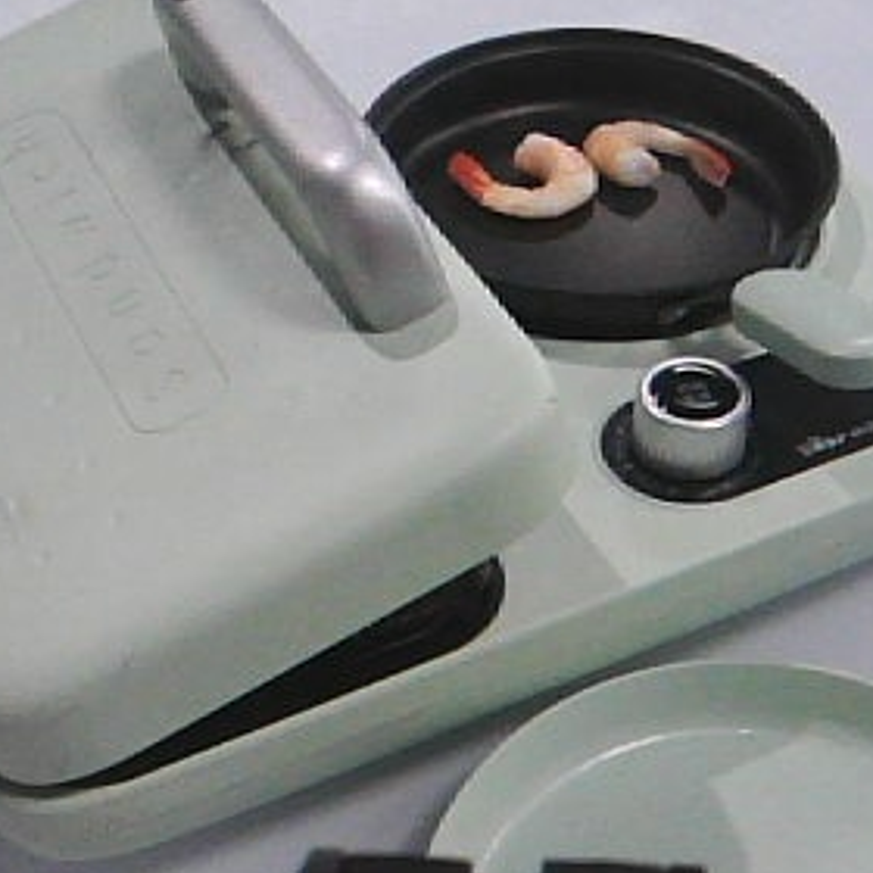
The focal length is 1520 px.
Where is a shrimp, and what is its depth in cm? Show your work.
Location: (622, 148)
Endpoints: (587, 154), (721, 154)
Size in pixels = 721 - 587 = 134 px
Actual size ≈ 4.9 cm
Depth = focal length * actual size / size in pixels = 1520 * 4.9 / 134 = 55.6 cm
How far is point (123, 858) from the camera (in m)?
0.427
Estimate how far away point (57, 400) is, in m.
0.385
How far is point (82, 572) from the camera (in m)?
0.354
